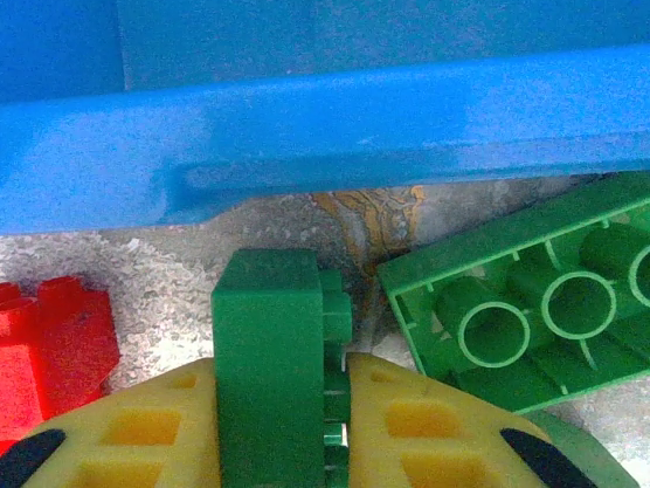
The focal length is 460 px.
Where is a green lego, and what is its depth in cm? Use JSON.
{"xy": [524, 311], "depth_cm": 8.9}
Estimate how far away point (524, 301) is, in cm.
9.2
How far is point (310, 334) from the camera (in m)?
0.075
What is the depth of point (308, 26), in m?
0.097
